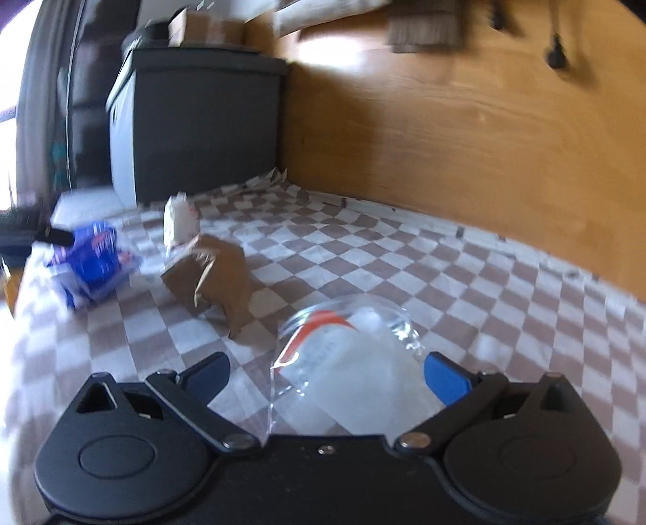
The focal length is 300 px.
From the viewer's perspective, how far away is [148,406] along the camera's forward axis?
73 millimetres

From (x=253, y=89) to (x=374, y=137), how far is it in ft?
1.010

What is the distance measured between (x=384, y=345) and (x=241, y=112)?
0.611 metres

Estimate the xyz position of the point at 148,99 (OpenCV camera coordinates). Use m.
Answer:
(-0.344, -0.343, 0.415)

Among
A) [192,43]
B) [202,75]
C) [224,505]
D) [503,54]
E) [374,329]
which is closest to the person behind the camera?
[224,505]

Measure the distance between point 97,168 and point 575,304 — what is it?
58.94 inches

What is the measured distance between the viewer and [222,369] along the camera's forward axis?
0.369 feet

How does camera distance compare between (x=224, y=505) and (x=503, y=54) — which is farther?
(x=503, y=54)

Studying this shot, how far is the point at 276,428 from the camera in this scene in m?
0.161

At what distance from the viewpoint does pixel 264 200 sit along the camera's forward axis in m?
0.623

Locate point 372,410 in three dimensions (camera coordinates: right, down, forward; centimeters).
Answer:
(2.4, 7.4, 15.8)

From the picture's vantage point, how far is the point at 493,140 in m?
0.365

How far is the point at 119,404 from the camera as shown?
61 millimetres

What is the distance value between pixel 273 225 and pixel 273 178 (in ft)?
0.896

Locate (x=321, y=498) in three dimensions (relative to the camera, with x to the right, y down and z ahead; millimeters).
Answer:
(-1, 37, 42)

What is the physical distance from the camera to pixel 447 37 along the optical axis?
1.044ft

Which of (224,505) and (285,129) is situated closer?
(224,505)

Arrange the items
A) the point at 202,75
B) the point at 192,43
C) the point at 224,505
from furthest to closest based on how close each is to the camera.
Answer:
the point at 192,43
the point at 202,75
the point at 224,505

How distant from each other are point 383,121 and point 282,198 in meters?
0.272

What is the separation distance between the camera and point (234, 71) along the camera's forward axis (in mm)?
507

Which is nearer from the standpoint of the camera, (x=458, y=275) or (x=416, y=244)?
(x=458, y=275)

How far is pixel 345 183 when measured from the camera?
59.1 cm

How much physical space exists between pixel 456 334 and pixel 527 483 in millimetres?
230
